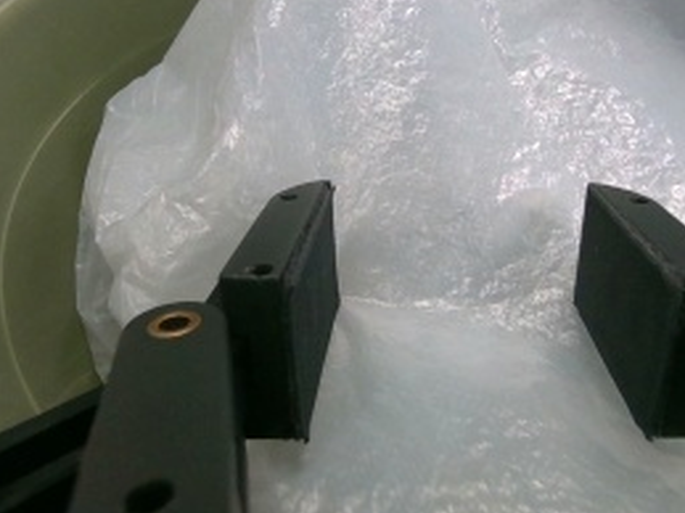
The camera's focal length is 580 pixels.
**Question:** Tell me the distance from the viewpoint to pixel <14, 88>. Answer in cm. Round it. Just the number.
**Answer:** 16

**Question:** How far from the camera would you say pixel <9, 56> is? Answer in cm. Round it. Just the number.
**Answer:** 15

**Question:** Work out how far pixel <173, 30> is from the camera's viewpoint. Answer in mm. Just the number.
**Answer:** 196

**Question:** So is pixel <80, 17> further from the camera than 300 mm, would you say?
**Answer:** No.

